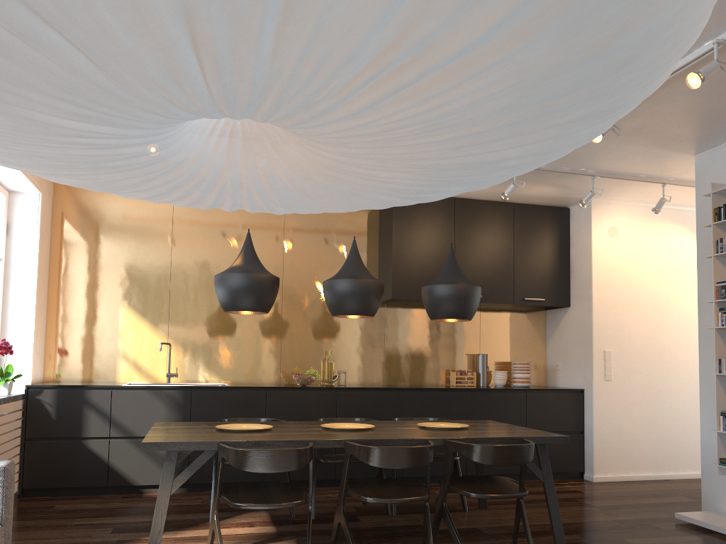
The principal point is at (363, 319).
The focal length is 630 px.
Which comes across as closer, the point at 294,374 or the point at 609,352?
the point at 294,374

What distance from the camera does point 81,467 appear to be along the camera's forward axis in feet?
16.5

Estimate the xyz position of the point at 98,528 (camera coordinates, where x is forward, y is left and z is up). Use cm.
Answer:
(409, 173, -137)

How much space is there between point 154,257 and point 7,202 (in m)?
1.29

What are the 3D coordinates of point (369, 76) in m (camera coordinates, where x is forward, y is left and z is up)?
(0.76, -0.01, 0.30)

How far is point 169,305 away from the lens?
235 inches

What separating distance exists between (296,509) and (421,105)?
4.26 metres

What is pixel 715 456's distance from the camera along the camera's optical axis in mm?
4663

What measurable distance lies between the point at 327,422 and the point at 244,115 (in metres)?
3.73

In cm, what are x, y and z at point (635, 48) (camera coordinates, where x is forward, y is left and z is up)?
(82, -36, 35)

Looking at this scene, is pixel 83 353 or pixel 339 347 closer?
pixel 83 353

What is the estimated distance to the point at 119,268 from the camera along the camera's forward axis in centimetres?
587

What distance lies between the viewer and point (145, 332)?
5893 millimetres

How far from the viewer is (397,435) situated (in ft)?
12.2

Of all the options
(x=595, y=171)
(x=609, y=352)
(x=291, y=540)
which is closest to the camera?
(x=291, y=540)

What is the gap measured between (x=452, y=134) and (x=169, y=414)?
15.6 ft

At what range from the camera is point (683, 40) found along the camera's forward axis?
34.6 inches

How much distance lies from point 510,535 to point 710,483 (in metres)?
1.76

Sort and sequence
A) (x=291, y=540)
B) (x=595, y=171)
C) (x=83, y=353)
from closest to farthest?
(x=291, y=540) → (x=595, y=171) → (x=83, y=353)

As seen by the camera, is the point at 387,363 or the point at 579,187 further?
the point at 387,363

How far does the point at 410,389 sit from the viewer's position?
5.81 meters

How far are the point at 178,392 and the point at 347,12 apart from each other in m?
4.95

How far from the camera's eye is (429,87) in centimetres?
80
